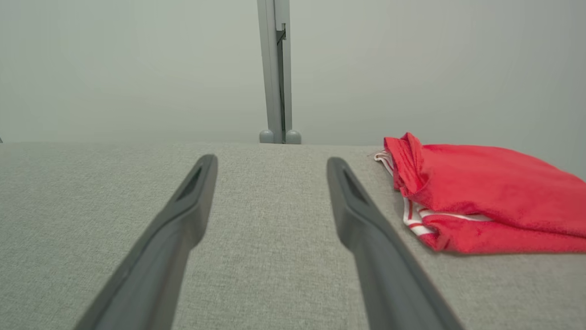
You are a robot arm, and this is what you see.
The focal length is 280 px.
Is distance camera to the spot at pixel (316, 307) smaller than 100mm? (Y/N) N.
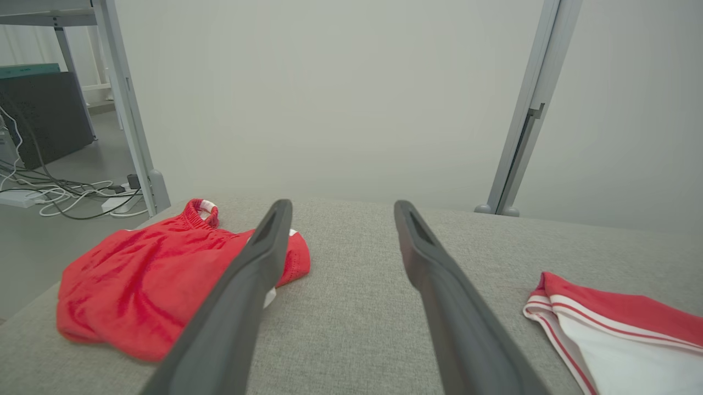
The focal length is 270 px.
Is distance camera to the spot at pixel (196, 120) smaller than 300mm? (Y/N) N.
